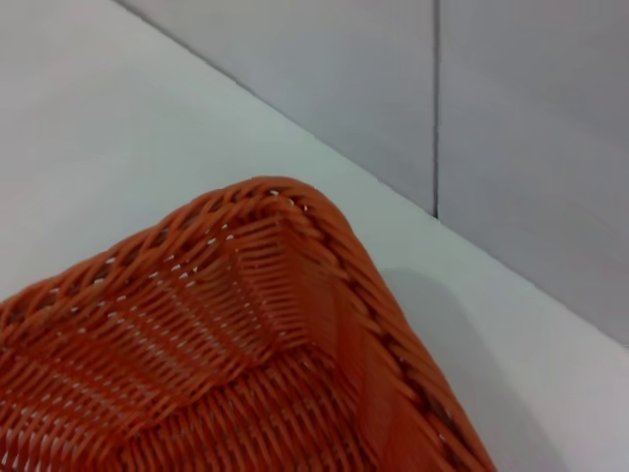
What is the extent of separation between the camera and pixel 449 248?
1.107 feet

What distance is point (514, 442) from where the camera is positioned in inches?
10.80

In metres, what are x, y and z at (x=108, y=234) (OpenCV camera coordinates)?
(-0.135, -0.002, 0.380)

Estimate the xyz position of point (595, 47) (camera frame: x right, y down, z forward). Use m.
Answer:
(0.086, -0.060, 0.190)

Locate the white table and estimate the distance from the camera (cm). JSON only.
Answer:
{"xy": [119, 129], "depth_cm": 43.6}

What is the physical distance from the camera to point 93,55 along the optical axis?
494 millimetres

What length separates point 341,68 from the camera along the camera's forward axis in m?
0.32

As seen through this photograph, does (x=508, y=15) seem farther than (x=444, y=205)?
No

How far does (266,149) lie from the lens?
1.323 ft

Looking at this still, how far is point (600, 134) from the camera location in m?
0.21

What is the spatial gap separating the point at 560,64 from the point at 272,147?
230 mm

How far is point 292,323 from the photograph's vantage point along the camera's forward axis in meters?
0.29

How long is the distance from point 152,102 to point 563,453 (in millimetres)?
356

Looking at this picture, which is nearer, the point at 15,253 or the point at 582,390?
the point at 582,390

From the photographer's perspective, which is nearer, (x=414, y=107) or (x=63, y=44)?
(x=414, y=107)

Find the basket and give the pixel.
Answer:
[296,212]

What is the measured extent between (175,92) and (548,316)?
0.31 m

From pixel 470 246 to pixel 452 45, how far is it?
0.430 ft

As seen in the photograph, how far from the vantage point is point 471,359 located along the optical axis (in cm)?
29.9
